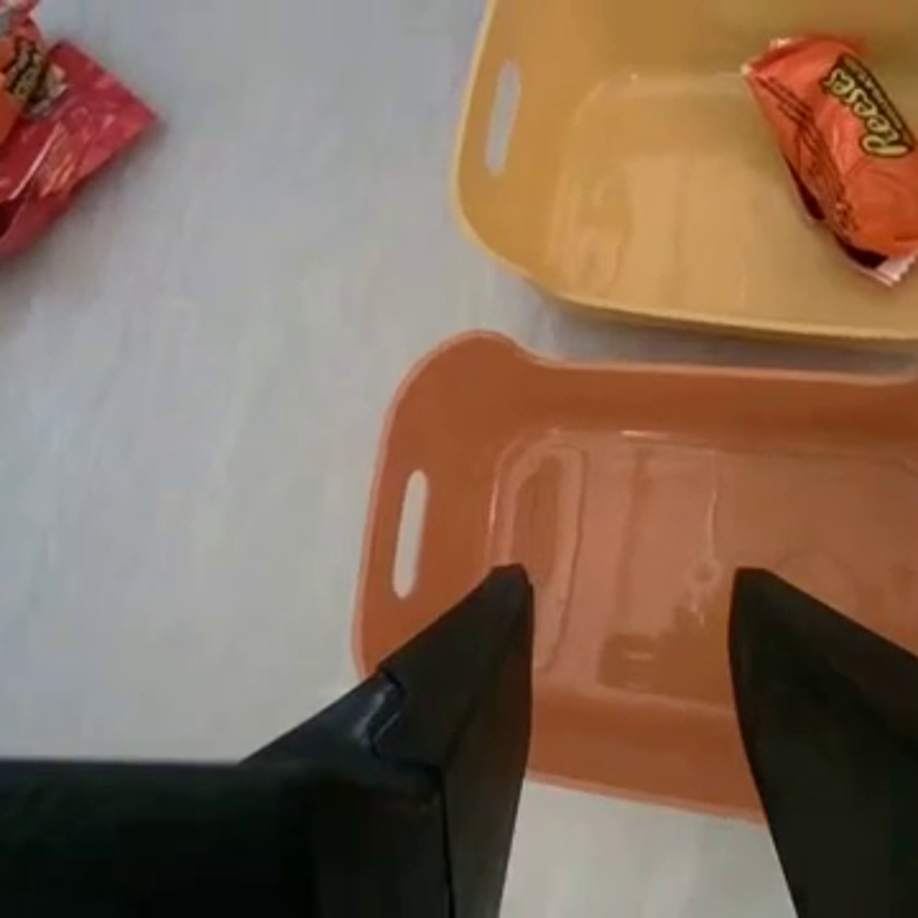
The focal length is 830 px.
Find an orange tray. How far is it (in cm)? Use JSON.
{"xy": [712, 575], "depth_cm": 23.4}
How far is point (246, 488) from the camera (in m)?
0.282
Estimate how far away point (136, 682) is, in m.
0.279
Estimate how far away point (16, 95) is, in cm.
31.7
